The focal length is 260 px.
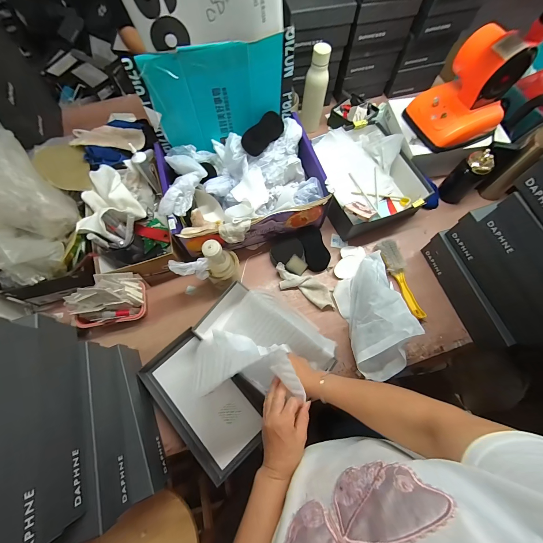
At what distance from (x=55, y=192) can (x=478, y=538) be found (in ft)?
2.899

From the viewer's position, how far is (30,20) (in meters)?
1.838

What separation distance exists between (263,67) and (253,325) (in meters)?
0.591

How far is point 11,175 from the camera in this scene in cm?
55.3

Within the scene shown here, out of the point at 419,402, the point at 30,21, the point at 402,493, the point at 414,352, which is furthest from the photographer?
the point at 30,21

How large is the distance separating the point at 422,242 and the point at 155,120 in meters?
0.799

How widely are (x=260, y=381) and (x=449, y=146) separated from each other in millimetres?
787

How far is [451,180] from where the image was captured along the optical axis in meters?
0.756

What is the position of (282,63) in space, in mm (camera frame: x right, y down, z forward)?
(25, -471, 610)

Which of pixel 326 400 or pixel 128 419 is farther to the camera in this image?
pixel 128 419

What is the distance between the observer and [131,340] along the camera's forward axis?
67.6 cm

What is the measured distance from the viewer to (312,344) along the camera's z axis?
56.2 centimetres

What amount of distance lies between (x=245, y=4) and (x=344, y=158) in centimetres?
43.3

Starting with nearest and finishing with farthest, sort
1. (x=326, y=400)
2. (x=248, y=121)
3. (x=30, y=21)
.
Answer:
(x=326, y=400) < (x=248, y=121) < (x=30, y=21)

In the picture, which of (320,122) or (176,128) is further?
(320,122)

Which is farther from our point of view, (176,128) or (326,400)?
(176,128)

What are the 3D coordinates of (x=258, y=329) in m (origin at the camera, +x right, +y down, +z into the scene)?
(-0.030, 0.141, 0.625)

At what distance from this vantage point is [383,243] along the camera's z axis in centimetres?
72.5

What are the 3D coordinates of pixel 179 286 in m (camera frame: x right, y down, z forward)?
(-0.250, 0.043, 0.715)

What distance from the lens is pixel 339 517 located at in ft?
0.819

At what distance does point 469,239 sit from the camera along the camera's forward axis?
0.591 meters

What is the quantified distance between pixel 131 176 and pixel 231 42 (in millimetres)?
385

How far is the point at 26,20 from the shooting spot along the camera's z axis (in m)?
1.833
